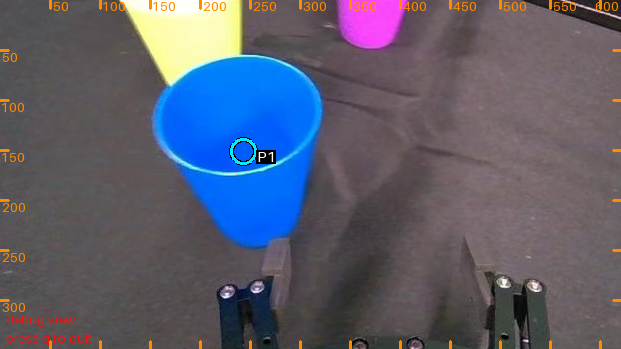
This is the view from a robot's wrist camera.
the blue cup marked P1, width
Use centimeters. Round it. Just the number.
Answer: 6
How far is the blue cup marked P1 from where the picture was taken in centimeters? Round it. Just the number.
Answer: 22
